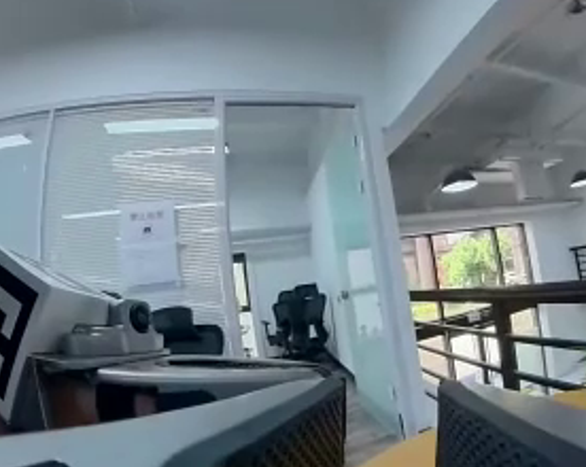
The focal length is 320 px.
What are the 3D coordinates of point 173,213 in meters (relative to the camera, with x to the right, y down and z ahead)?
(-0.712, -0.116, 1.943)

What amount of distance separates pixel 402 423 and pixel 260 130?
232.5cm

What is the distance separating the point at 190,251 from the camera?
1.914m

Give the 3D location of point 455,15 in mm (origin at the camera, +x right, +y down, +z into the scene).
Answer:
(735, -1105, 1251)

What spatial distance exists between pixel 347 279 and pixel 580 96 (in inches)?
193.68

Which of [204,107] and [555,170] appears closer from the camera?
[204,107]

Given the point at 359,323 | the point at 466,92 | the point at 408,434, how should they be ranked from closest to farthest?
the point at 408,434, the point at 359,323, the point at 466,92

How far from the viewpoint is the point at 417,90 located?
170.7 centimetres

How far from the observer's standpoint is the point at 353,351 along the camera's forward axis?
2.849 metres

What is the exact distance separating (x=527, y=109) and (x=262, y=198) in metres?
4.672

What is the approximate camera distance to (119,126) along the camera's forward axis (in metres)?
1.987

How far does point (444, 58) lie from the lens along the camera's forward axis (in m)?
1.384

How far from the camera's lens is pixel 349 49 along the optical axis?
2251mm

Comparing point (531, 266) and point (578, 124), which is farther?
point (531, 266)

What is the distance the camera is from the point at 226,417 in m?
0.079

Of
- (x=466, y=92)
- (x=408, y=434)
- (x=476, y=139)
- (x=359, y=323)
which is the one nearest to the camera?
(x=408, y=434)

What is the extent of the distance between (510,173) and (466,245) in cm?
186.6

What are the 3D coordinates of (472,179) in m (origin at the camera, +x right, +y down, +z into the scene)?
(2.365, -0.750, 3.761)

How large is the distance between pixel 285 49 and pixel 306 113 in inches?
19.75

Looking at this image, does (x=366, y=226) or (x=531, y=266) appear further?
(x=531, y=266)

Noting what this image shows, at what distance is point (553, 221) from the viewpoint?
5.613m

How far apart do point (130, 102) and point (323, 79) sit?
130.6 centimetres

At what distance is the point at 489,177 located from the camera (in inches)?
170.69
